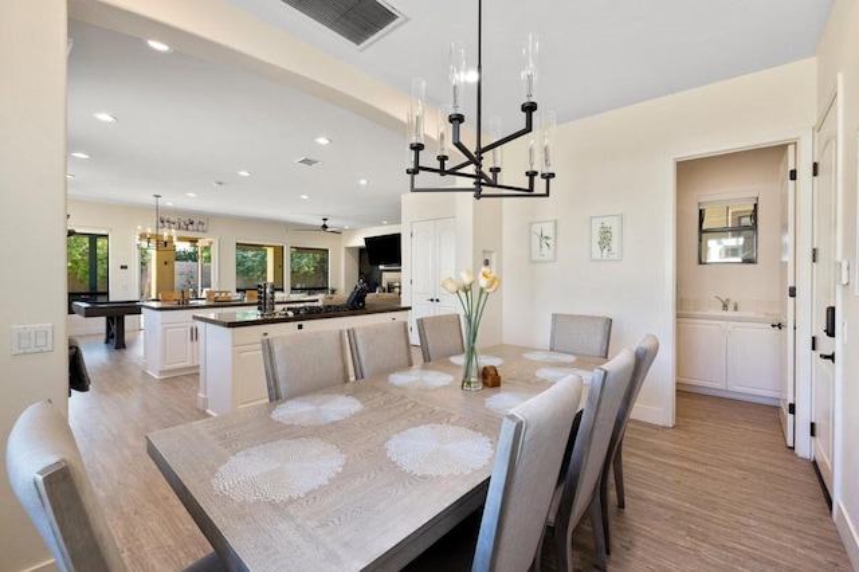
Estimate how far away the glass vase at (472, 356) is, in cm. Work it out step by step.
Opposite edges: (475, 326), (469, 391)
Physical span ≈ 32.0 cm
Span in pixels = √((475 - 469)² + (391 - 326)²) = 65 px
Focal length ≈ 380 px
Distance = focal length · physical span / span in pixels = 380 · 32.0 / 65 = 187.1 cm
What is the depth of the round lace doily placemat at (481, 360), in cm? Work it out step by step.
Opposite edges: (449, 359), (503, 360)
Physical span ≈ 35.4 cm
Span in pixels = √((503 - 449)² + (360 - 359)²) = 54 px
Distance = focal length · physical span / span in pixels = 380 · 35.4 / 54 = 249.1 cm
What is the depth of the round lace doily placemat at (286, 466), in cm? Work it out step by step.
Opposite edges: (211, 485), (345, 458)
Physical span ≈ 38.0 cm
Span in pixels = √((345 - 211)² + (485 - 458)²) = 137 px
Distance = focal length · physical span / span in pixels = 380 · 38.0 / 137 = 105.4 cm
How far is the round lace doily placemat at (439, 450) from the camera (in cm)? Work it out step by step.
Opposite edges: (385, 449), (493, 449)
Physical span ≈ 34.2 cm
Span in pixels = 493 - 385 = 108 px
Distance = focal length · physical span / span in pixels = 380 · 34.2 / 108 = 120.3 cm
